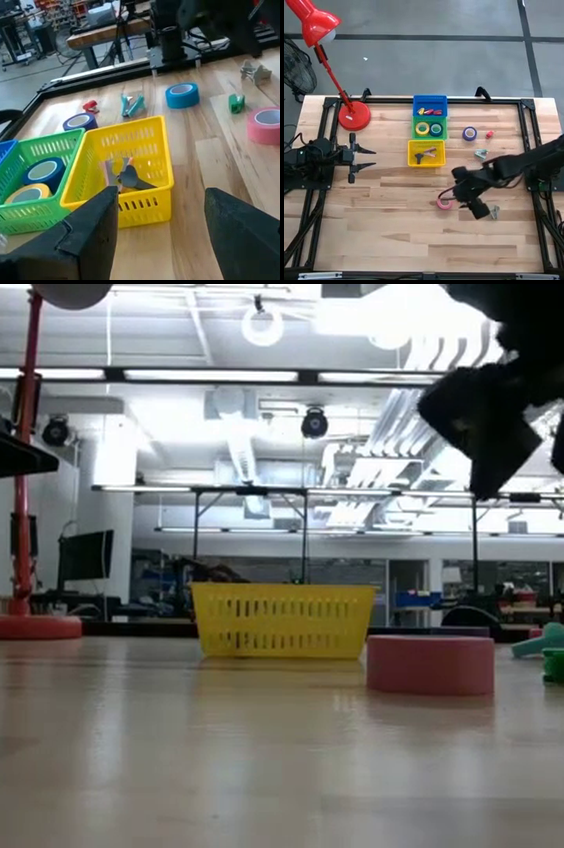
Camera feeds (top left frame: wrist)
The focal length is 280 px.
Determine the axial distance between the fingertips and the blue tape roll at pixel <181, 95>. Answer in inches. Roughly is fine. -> 16 in in the pointing direction.
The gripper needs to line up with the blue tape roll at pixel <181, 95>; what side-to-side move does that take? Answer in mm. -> Roughly 68 mm to the right for the blue tape roll at pixel <181, 95>.
